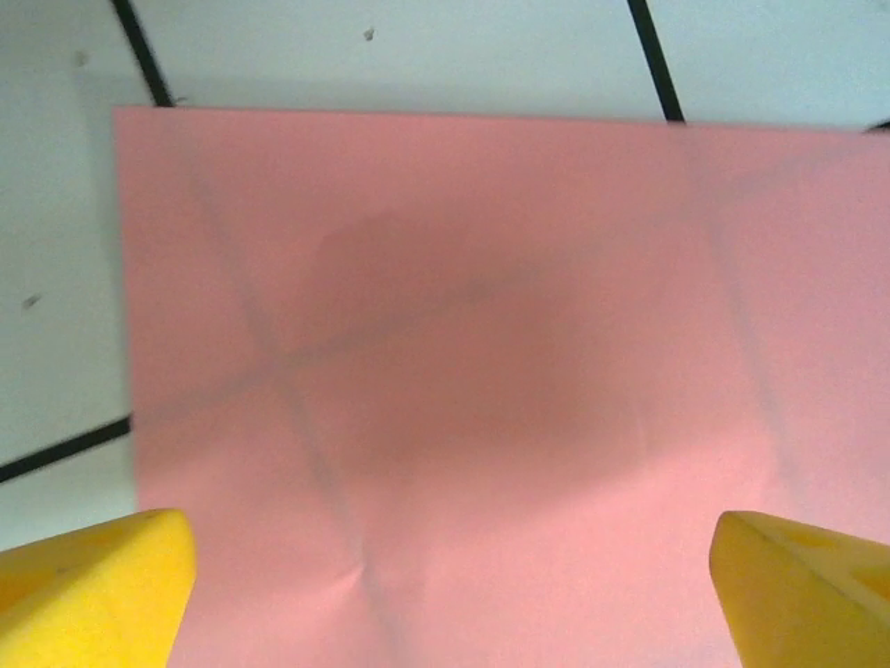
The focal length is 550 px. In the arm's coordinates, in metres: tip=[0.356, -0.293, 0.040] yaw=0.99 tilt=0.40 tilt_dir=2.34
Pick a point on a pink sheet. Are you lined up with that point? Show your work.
Pink sheet: pixel (467, 369)
Where the gripper would land: (436, 479)
Error right in the image ≈ 0.007 m
Error up in the image ≈ 0.025 m
Image right, in the arm's axes = (cos(yaw), sin(yaw)) = (cos(0.99), sin(0.99)) = (0.549, 0.836)
Image up, in the arm's axes = (-sin(yaw), cos(yaw)) = (-0.836, 0.549)
Move = error right × image right + error up × image up = 0.007 × (0.549, 0.836) + 0.025 × (-0.836, 0.549) = (-0.017, 0.020) m
Goal = tip + move = (0.356, -0.293) + (-0.017, 0.020) = (0.339, -0.273) m
Length of the move = √((-0.017)² + 0.020²) = 0.026 m
Lined up (within 0.02 m)? 0.026 ≥ 0.02, so no
